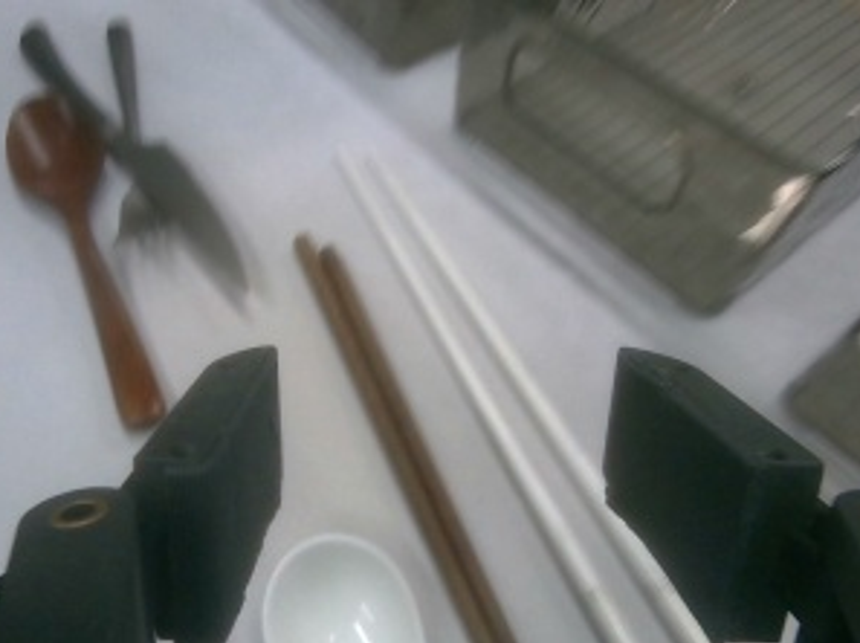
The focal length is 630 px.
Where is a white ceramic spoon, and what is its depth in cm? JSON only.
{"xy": [343, 621], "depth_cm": 17.5}
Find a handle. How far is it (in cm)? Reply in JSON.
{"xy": [128, 372], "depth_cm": 22.7}
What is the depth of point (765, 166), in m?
0.184
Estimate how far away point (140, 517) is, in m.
0.066
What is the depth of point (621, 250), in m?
0.254
